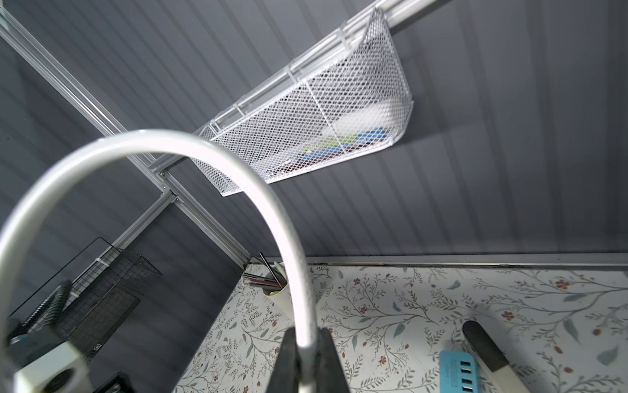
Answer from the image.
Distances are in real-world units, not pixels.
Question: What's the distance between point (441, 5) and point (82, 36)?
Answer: About 74.4 centimeters, straight-line.

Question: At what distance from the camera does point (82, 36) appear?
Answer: About 56.9 centimeters from the camera.

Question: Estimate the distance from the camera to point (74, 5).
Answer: 51.6 centimeters, roughly.

